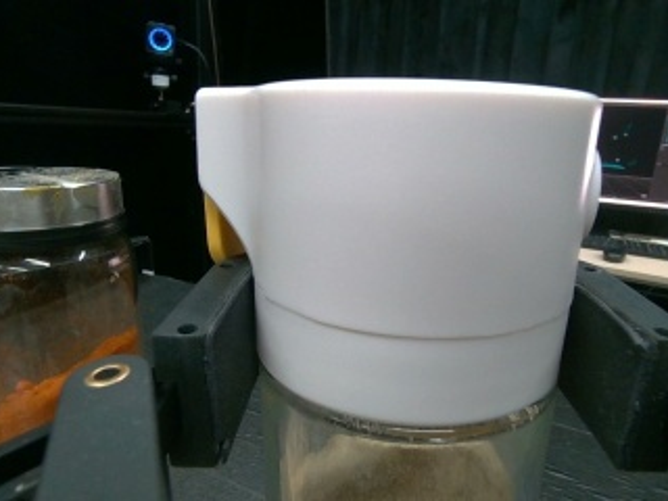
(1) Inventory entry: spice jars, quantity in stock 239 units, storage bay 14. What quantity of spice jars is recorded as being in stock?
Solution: 239 units
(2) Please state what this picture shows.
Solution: The picture shows a glass jar with a large white lid positioned between the dark jaws of a gripper, with another jar to its left.
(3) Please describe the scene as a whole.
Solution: Two dark gripper jaws flank a white-topped glass jar containing a brownish substance, while a metal-lidded jar with orange-red contents stands to the left. The background is dark, with a device bearing a glowing blue ring at the upper left and a lit screen above a light-coloured desk at the right.
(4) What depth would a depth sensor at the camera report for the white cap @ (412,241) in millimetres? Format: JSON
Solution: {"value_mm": 59}
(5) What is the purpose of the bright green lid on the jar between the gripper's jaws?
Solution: The lid is white, not green.
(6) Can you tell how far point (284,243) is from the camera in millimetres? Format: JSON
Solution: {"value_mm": 69}
